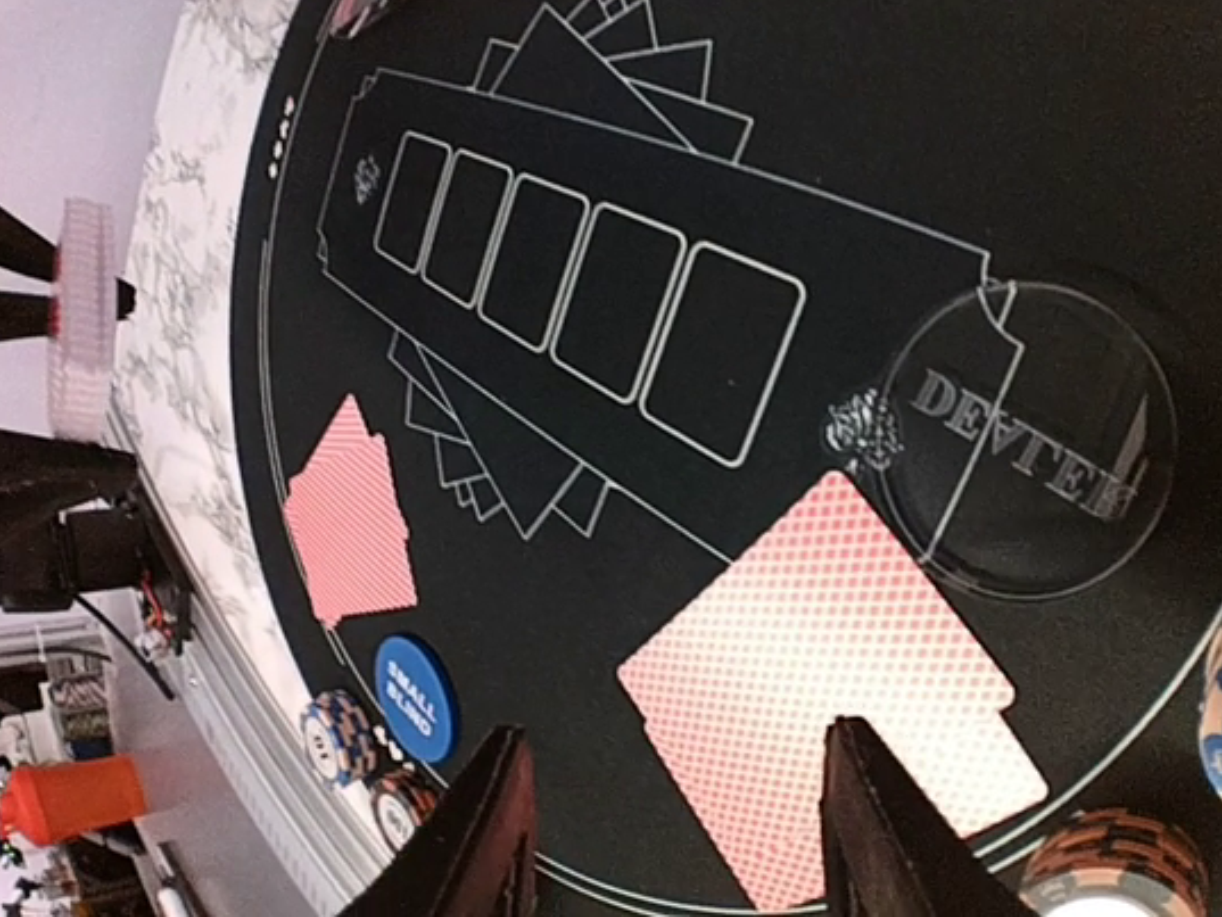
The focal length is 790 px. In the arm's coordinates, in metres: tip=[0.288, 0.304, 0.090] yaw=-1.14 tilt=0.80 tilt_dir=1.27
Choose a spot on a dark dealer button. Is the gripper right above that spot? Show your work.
Dark dealer button: at (1031, 426)
Spot straight below the gripper: (898, 622)
Offset right in the image ≈ 0.028 m
Offset up in the image ≈ 0.041 m
Image right, in the arm's axes = (cos(yaw), sin(yaw)) = (cos(-1.14), sin(-1.14)) = (0.418, -0.909)
Image up, in the arm's axes = (-sin(yaw), cos(yaw)) = (0.909, 0.418)
Move = offset right · image right + offset up · image up = 0.028 · (0.418, -0.909) + 0.041 · (0.909, 0.418) = (0.049, -0.008) m
New position = tip + move = (0.288, 0.304) + (0.049, -0.008) = (0.337, 0.296) m
Length of the move = √(0.049² + (-0.008)²) = 0.050 m
Lined up (within 0.02 m)? 0.050 ≥ 0.02, so no
